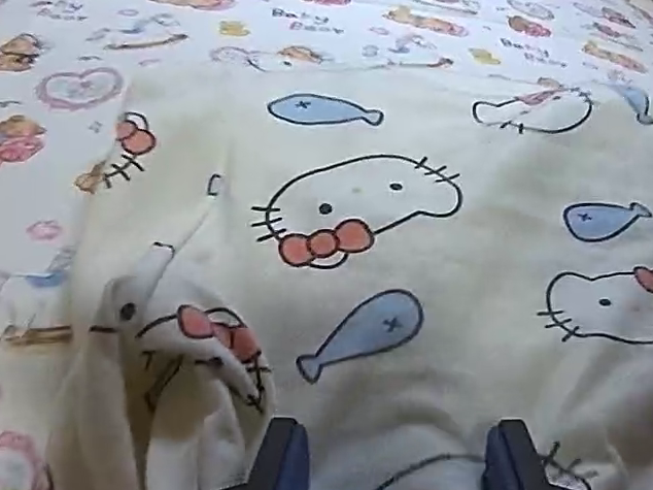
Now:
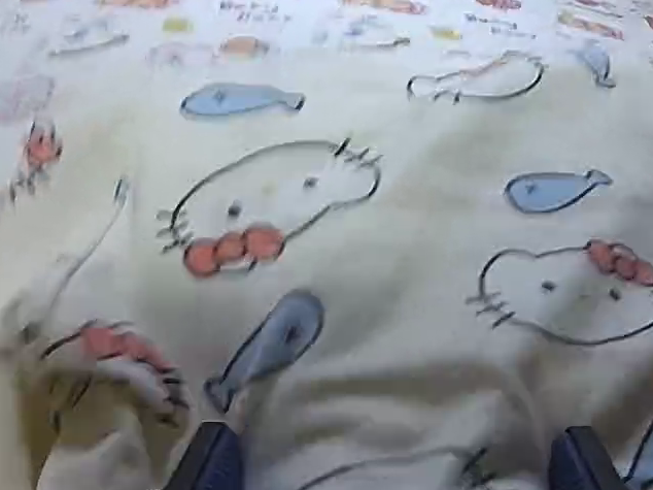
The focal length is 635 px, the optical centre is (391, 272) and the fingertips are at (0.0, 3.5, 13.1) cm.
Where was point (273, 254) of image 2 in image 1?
[363, 247]
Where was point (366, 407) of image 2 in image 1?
[454, 401]
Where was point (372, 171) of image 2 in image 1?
[451, 188]
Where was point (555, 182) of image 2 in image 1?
[604, 211]
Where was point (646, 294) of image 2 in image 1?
out of view
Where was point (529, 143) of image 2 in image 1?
[582, 174]
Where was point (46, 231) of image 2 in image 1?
[143, 217]
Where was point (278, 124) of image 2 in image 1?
[361, 137]
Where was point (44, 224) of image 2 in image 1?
[140, 210]
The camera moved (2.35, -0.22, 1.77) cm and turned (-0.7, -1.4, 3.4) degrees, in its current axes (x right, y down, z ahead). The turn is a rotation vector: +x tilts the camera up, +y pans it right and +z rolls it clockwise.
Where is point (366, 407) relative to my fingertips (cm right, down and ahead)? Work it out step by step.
Match in image 1: (454, 401)
Lens distortion: small
Corrected for the turn = (454, 401) rotated by (0.7, 1.4, -3.4) degrees = (477, 389)
Parallax in x = 477 - 366 = 111 px
Pixels from centre = 477 - 391 = 86 px
Depth = (focal length * move right - pixels from centre * move ahead) / parallax = (635 * 2.35 - 86 * 1.77) / 111 = (1492.25 - 152.22) / 111 = 1340.03 / 111 = 12.1 cm
Right of the camera = (x - centre x) * depth / focal length = (366 - 391) * 12.1 / 635 = -0.5 cm
Down from the camera = (y - centre y) * depth / focal length = (407 - 272) * 12.1 / 635 = 2.6 cm
From the fingertips = (right, down, depth) - fingertips = (-0.5, 2.6, 12.1) - (0.0, 3.5, 13.1) = (-0.5, -0.9, -1.0) cm
Is that point where the fingertips would close? maybe
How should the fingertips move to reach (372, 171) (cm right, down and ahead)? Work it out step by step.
Match in image 1: (451, 188)
Lens distortion: small
Corrected for the turn = (451, 188) rotated by (0.7, 1.4, -3.4) degrees = (461, 176)
Parallax in x = 461 - 372 = 89 px
Pixels from centre = 461 - 391 = 70 px
Depth = (focal length * move right - pixels from centre * move ahead) / parallax = (635 * 2.35 - 70 * 1.77) / 89 = (1492.25 - 123.9) / 89 = 1368.35 / 89 = 15.4 cm
Right of the camera = (x - centre x) * depth / focal length = (372 - 391) * 15.4 / 635 = -0.5 cm
Down from the camera = (y - centre y) * depth / focal length = (171 - 272) * 15.4 / 635 = -2.4 cm
From the fingertips = (right, down, depth) - fingertips = (-0.5, -2.4, 15.4) - (0.0, 3.5, 13.1) = (-0.5, -5.9, 2.3) cm
Is that point where the fingertips would close? no
